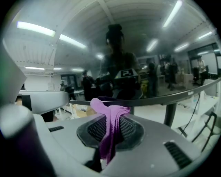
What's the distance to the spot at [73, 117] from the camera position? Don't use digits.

Thirty-two inches.

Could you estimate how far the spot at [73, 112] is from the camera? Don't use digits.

Thirty-three inches.

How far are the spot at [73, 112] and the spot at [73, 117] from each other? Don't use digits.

Four inches.

